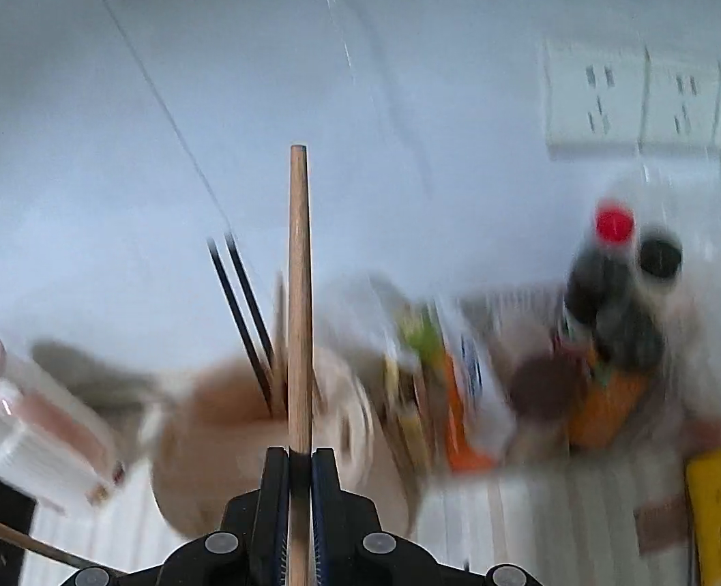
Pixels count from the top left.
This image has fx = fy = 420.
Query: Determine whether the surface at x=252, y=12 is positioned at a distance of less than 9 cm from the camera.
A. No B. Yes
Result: A. No
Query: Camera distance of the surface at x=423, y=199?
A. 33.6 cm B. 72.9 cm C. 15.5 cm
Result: A. 33.6 cm
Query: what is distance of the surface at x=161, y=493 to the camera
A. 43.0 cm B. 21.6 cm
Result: B. 21.6 cm
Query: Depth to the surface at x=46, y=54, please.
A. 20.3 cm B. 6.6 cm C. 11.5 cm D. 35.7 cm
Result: A. 20.3 cm
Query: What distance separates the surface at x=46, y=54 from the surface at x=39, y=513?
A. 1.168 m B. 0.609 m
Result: B. 0.609 m
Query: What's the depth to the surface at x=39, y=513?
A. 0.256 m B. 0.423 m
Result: B. 0.423 m
